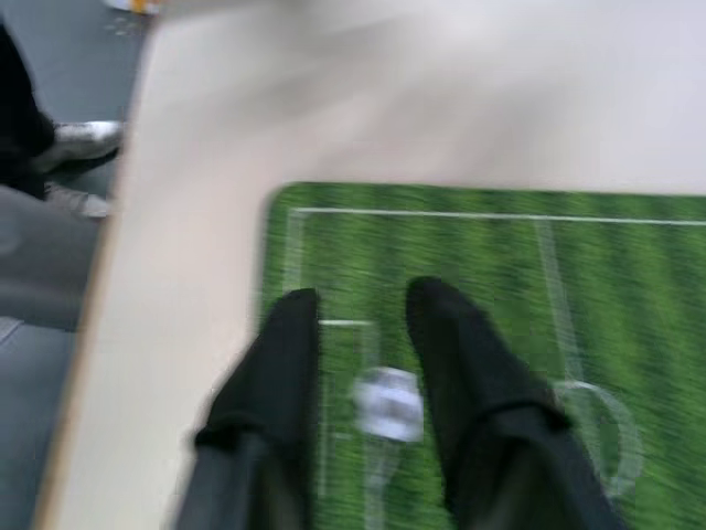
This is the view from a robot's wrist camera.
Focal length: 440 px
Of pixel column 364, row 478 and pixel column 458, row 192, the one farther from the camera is pixel column 458, row 192.
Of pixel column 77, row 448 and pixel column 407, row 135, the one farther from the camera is pixel column 407, row 135.
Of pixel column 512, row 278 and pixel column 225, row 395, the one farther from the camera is pixel column 512, row 278.
